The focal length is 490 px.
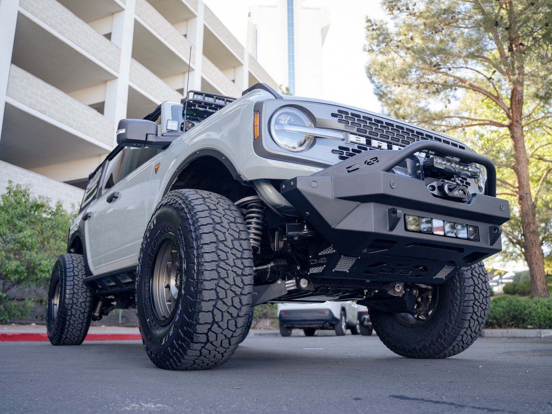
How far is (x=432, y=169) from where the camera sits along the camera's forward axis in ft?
9.00

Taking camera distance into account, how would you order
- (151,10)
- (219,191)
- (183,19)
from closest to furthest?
(219,191)
(151,10)
(183,19)

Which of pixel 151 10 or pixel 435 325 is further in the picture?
pixel 151 10

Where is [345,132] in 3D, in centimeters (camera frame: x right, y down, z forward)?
(41, -44, 290)

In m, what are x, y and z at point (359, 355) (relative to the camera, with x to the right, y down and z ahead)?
(0.79, 1.40, 4.63)

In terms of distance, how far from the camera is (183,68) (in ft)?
76.2

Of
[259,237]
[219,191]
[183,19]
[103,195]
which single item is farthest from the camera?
[183,19]

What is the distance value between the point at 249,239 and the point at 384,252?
74cm

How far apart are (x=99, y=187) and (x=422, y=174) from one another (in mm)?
3981

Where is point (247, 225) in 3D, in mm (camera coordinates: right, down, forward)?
(-176, 115, 2963)

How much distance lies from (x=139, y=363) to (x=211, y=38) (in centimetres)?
2578

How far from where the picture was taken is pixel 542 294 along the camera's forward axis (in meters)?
12.2

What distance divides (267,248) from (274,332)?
1206 centimetres

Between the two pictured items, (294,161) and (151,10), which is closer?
(294,161)

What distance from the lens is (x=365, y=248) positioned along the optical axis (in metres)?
2.61

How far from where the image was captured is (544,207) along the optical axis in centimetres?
1392

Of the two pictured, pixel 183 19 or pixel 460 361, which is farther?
pixel 183 19

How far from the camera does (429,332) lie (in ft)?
12.3

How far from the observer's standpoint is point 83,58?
16.8 meters

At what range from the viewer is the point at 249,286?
2.64m

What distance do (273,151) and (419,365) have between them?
177 cm

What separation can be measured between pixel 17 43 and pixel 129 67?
3865 mm

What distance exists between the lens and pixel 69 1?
18114 mm
